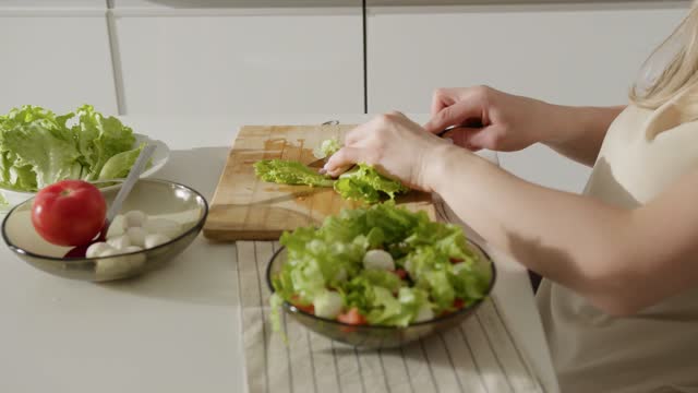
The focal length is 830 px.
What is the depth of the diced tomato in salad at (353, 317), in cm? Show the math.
Opposite edges: (337, 320), (366, 321)
Real span ≈ 2.8 cm
Apparent span = √((366 - 337)² + (321 - 320)²) = 29 px
Depth = focal length · real span / apparent span = 830 · 2.8 / 29 = 80.1 cm
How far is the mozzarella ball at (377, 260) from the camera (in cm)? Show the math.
Opposite edges: (362, 259), (394, 262)
Real span ≈ 3.3 cm
Apparent span = √((394 - 362)² + (262 - 259)²) = 32 px
Depth = focal length · real span / apparent span = 830 · 3.3 / 32 = 85.6 cm
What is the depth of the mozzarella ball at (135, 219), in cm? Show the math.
Opposite edges: (124, 215), (147, 215)
Real span ≈ 3.0 cm
Apparent span = 147 - 124 = 23 px
Depth = focal length · real span / apparent span = 830 · 3.0 / 23 = 108.3 cm
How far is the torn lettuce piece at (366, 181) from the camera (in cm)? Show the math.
Opposite edges: (338, 177), (406, 192)
Real span ≈ 10.1 cm
Apparent span = √((406 - 338)² + (192 - 177)²) = 70 px
Depth = focal length · real span / apparent span = 830 · 10.1 / 70 = 119.8 cm
